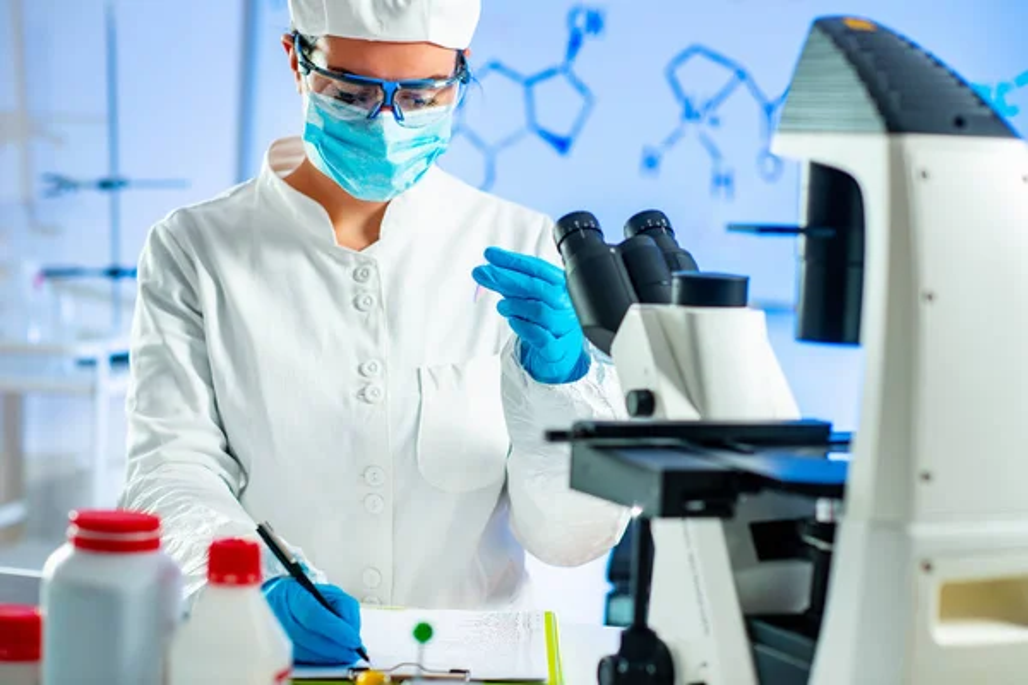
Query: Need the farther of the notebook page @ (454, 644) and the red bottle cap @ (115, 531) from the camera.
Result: notebook page
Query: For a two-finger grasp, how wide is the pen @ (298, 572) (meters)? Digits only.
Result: 0.01
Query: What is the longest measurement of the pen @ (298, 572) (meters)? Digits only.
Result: 0.13
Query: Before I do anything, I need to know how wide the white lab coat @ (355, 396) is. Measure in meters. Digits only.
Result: 0.47
